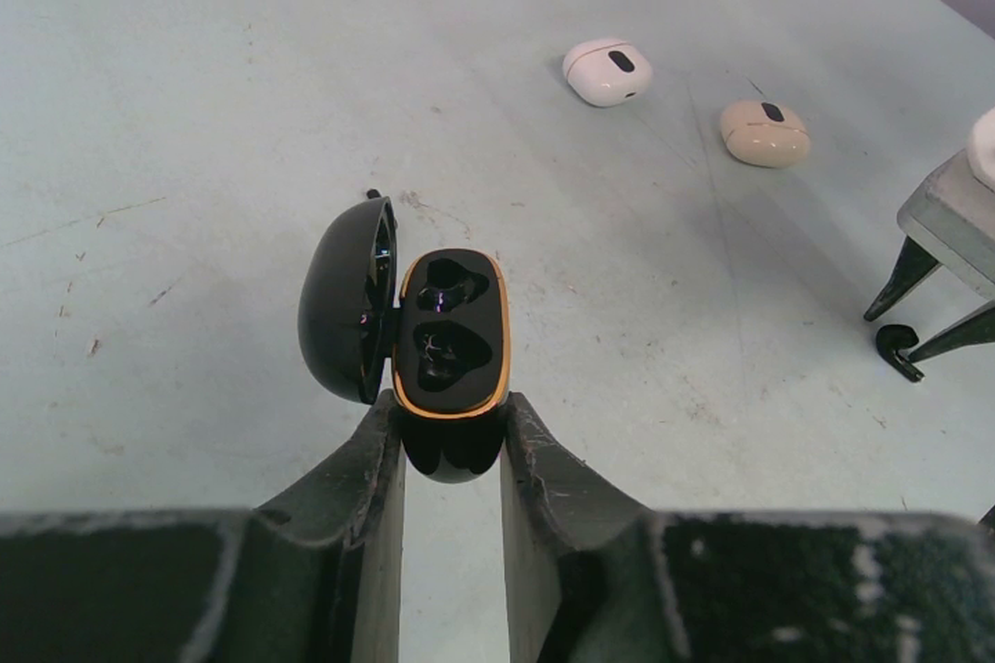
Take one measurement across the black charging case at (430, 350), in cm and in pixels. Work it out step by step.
Physical size ~ 4.2 cm
Endpoints: (306, 278), (507, 395)
Apparent size = sqrt((507 - 306)**2 + (395 - 278)**2) = 233 px
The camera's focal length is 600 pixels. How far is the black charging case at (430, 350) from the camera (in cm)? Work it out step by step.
Distance from the camera = focal length * physical size / apparent size = 600 * 4.2 / 233 = 10.8 cm
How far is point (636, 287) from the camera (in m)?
0.298
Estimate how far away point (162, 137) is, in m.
0.284
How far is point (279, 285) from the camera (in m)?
0.256
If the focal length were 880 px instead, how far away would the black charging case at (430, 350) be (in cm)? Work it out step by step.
Distance from the camera = focal length * physical size / apparent size = 880 * 4.2 / 233 = 15.9 cm
